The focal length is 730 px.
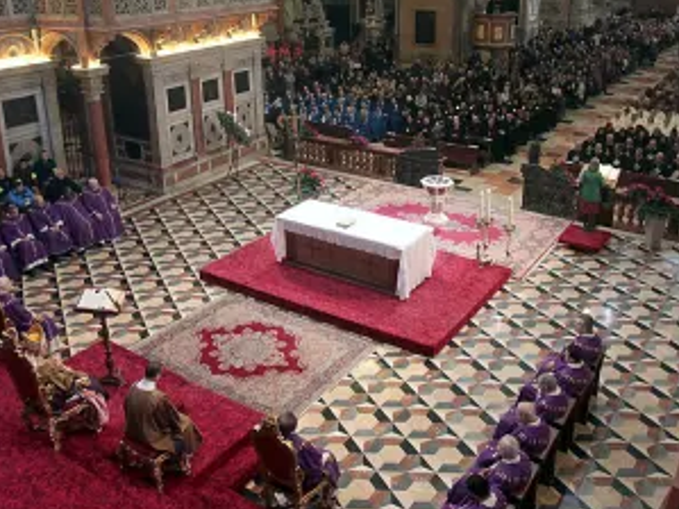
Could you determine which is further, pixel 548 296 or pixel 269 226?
pixel 269 226

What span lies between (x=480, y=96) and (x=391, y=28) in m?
12.5

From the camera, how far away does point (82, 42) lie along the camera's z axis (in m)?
14.3

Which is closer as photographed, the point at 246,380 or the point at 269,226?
the point at 246,380

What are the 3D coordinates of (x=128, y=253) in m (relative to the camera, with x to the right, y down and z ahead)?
(-3.91, -0.08, 13.86)

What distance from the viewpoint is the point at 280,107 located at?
20620 mm

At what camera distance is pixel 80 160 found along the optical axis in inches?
720

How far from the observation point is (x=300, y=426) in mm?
9184

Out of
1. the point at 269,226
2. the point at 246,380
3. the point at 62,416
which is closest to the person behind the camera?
the point at 62,416

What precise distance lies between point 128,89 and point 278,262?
21.3 feet

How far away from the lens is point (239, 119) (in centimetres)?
1836

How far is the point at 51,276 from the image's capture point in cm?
1309

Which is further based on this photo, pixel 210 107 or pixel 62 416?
pixel 210 107

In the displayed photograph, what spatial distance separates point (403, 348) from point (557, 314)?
8.40ft

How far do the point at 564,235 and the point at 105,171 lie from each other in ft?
31.5

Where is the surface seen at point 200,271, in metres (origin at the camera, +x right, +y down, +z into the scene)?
(-2.37, 0.24, 12.85)

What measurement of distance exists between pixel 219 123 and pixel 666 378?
38.2ft

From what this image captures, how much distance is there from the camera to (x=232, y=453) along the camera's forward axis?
867cm

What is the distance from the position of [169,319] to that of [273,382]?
2477 millimetres

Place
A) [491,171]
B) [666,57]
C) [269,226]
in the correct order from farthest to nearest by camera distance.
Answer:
[666,57]
[491,171]
[269,226]

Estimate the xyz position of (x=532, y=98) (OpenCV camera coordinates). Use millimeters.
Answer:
(5458, -4413, 20105)

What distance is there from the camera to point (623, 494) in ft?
26.4

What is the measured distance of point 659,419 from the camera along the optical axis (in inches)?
357
